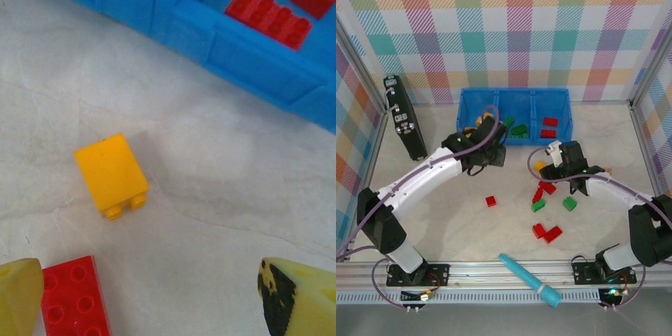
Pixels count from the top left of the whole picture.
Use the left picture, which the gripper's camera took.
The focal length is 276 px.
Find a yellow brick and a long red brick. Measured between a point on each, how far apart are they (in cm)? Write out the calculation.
Yellow brick: pixel (111, 171), depth ≈ 15.7 cm
Long red brick: pixel (73, 297), depth ≈ 14.9 cm
Gap across the image ≈ 7.1 cm
Depth gap = 15.7 − 14.9 = 0.8 cm
Straight-line distance = √(gap across the image² + depth gap²) = √(7.1² + 0.8²) = 7.1 cm
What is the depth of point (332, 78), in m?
0.16
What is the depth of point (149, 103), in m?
0.21
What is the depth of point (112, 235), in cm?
17.9
